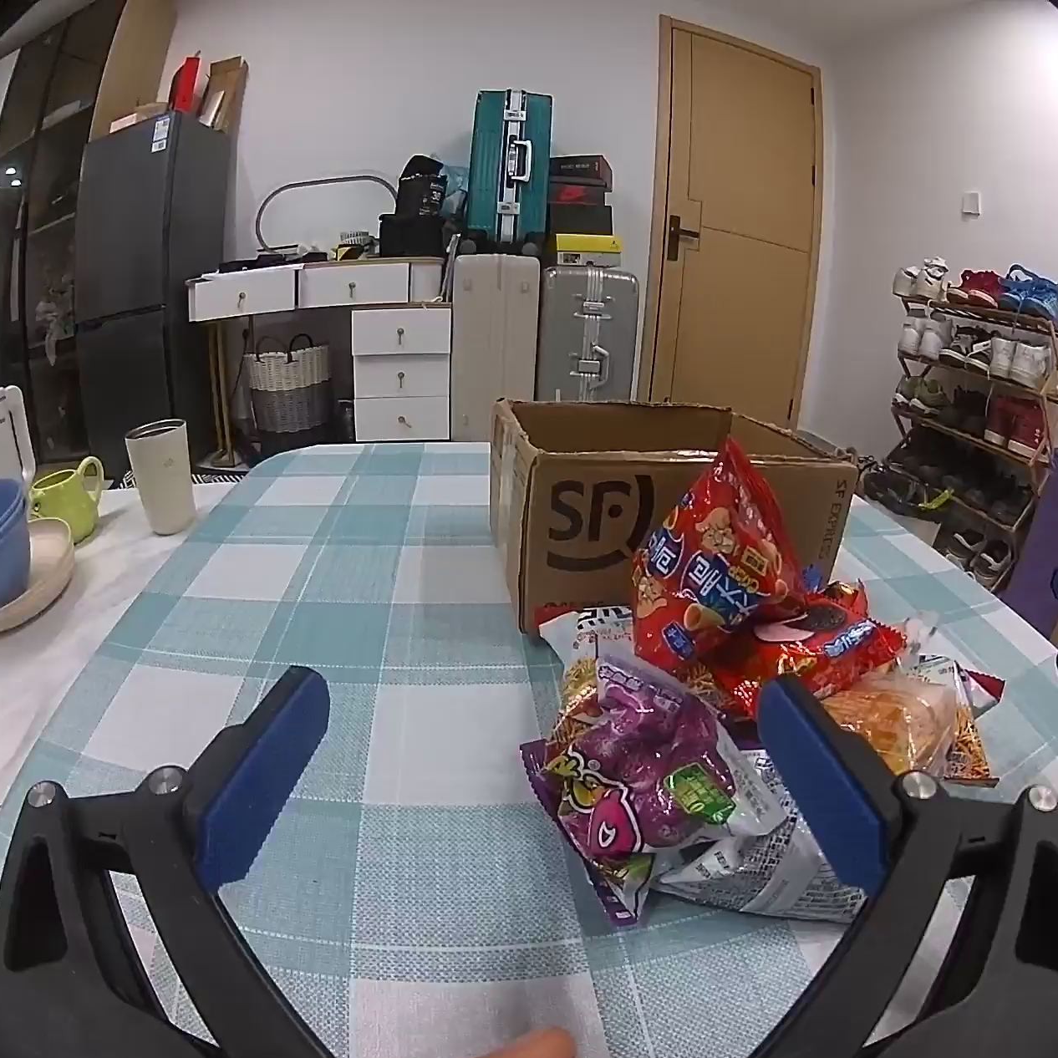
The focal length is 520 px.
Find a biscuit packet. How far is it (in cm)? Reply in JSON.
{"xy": [721, 560], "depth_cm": 23.4}
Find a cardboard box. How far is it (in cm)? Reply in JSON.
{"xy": [587, 480], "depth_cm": 32.3}
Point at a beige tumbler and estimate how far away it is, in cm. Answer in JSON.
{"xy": [160, 446], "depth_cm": 58.7}
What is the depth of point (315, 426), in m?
2.233
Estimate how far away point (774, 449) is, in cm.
43.7
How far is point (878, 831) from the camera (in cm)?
5.2
